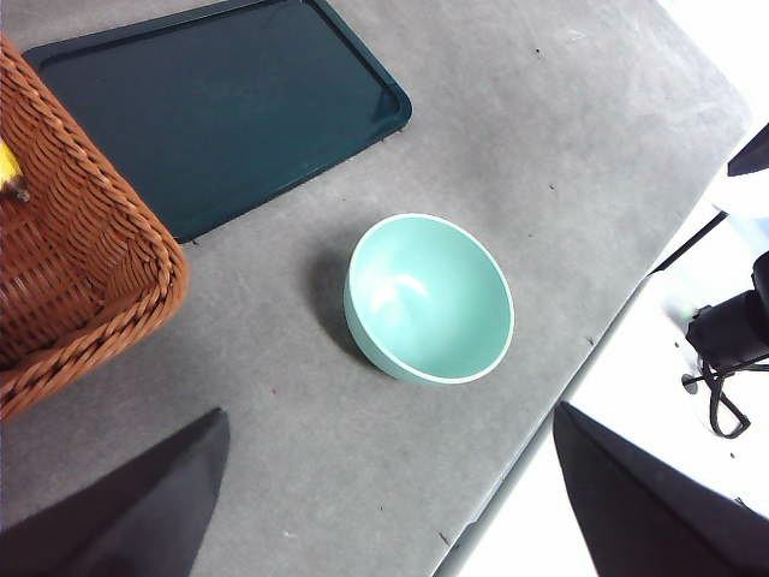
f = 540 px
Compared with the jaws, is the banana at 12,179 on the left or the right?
Left
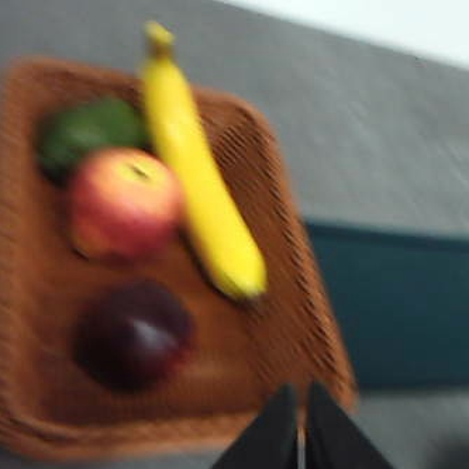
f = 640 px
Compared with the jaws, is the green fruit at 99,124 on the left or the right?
Left
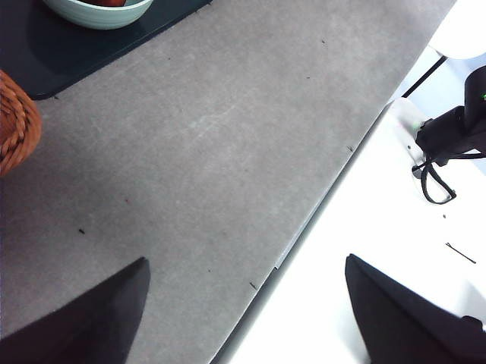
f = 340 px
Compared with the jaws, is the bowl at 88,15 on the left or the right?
Left
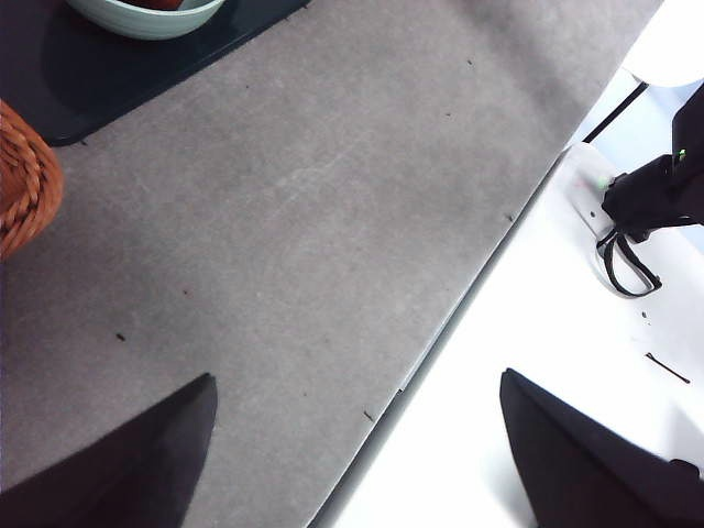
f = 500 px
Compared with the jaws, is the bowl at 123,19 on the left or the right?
Left
